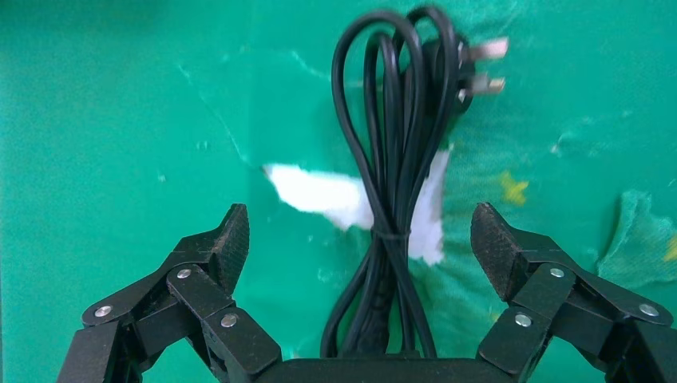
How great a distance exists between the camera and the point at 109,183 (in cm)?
26.4

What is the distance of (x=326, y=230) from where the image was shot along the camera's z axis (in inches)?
8.52

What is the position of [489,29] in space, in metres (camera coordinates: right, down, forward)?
(0.076, -0.085, 0.175)

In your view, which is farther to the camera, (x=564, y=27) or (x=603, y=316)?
(x=564, y=27)

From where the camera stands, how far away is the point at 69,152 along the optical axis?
27.4 centimetres

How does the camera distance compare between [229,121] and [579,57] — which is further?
[229,121]

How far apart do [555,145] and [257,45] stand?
179 mm

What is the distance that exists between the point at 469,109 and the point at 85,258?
307 mm

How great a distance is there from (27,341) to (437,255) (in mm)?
372

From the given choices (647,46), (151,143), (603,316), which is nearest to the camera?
(603,316)

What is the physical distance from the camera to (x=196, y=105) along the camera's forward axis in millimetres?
233

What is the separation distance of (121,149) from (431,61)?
0.745 feet

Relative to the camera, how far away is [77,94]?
0.265m

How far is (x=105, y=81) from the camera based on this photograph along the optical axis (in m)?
0.256

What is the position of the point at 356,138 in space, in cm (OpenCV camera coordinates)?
(0.9, -3.1, 18.9)

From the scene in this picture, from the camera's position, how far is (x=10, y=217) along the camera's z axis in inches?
11.91

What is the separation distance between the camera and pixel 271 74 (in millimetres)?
215

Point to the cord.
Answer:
(390,160)
